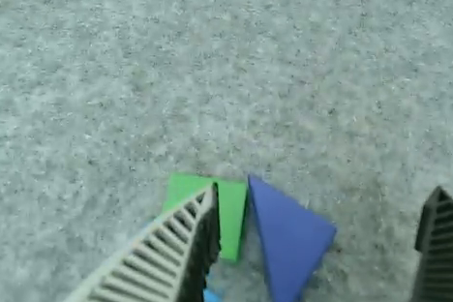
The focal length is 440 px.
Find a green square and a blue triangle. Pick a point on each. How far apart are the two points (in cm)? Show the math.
Green square: pixel (183, 185), depth ≈ 19.3 cm
Blue triangle: pixel (295, 235), depth ≈ 19.2 cm
Difference in the image plane ≈ 5.4 cm
Depth difference = 19.3 − 19.2 = 0.1 cm
Distance = √(difference in the image plane² + depth difference²) = √(5.4² + 0.1²) = 5.4 cm
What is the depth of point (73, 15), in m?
0.247
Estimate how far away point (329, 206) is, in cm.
21.3
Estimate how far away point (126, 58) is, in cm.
23.9
